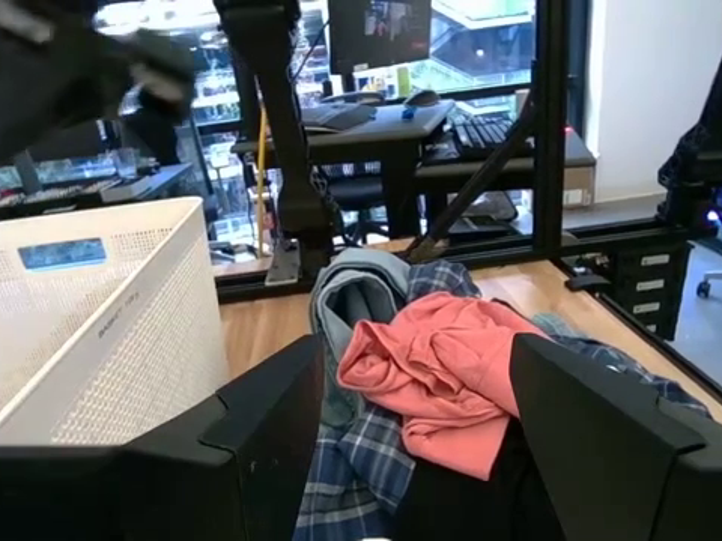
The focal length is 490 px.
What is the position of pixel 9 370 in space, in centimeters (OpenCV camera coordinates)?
(-35.9, 10.2, 49.6)

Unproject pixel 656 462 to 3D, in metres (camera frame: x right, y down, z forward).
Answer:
(0.036, 0.023, 0.058)

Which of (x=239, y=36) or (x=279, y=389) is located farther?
(x=239, y=36)

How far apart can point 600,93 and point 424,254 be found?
2.948m

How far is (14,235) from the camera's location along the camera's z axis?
0.463m

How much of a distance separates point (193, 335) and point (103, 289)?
145 millimetres

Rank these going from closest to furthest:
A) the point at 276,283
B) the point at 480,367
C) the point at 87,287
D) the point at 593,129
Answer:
the point at 480,367 → the point at 87,287 → the point at 276,283 → the point at 593,129

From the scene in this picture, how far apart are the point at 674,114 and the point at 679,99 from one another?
0.094 meters

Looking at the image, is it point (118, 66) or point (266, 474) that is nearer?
point (266, 474)

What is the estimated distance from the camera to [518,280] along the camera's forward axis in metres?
0.766

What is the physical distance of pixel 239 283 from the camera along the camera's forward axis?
84.1 centimetres

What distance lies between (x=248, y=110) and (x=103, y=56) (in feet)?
3.180

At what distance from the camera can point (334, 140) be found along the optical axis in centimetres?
114.7

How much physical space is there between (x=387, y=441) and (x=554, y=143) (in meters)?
0.593

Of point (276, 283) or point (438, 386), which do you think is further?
point (276, 283)

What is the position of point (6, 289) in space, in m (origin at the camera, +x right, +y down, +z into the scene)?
(-0.347, 0.019, 0.476)

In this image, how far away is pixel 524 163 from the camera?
1042mm

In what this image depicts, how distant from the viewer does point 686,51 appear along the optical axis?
3.019 m

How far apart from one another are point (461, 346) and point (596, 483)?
0.276 meters

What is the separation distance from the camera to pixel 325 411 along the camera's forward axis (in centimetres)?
40.9

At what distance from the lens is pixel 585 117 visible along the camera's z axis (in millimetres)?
3284

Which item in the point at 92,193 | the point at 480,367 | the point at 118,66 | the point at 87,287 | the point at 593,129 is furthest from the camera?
the point at 593,129

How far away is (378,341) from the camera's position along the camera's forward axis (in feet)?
1.145
